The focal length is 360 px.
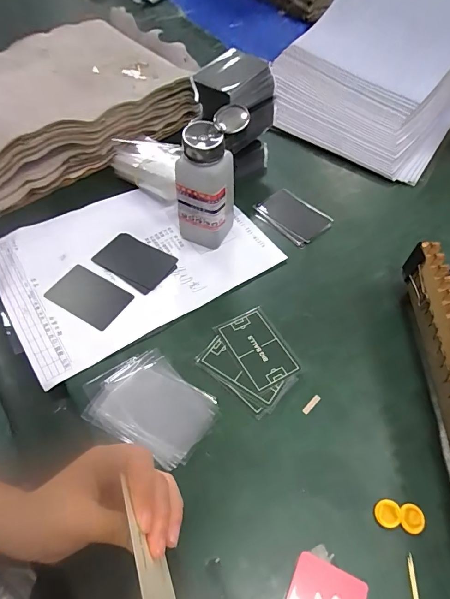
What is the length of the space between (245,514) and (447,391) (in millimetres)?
203

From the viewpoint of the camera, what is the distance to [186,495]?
28.6 cm

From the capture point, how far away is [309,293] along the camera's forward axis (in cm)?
40.0

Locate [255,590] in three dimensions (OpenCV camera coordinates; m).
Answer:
(0.022, 0.216, 0.248)

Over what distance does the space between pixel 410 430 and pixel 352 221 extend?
27.6 cm

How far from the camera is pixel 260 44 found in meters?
0.895

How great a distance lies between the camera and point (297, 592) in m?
0.247

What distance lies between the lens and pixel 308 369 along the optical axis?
348mm

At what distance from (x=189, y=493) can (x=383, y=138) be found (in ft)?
1.760

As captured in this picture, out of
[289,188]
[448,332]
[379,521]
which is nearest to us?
[379,521]

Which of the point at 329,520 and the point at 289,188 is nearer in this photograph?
the point at 329,520

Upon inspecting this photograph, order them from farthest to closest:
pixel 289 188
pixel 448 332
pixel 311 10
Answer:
1. pixel 311 10
2. pixel 289 188
3. pixel 448 332

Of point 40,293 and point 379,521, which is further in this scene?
point 40,293

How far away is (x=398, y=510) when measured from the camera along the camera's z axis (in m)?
0.274

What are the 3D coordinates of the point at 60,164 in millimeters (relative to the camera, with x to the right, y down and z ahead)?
(-212, -172, 484)

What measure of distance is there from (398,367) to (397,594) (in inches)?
7.49

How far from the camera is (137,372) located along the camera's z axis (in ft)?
1.115

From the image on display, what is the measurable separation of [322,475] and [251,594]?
103 millimetres

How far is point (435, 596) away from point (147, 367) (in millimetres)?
296

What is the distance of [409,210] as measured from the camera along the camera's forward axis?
487mm

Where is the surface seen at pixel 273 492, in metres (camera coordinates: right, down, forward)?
(0.040, 0.162, 0.285)

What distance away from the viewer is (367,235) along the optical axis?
45.9 cm

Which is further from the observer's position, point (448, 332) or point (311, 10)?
point (311, 10)
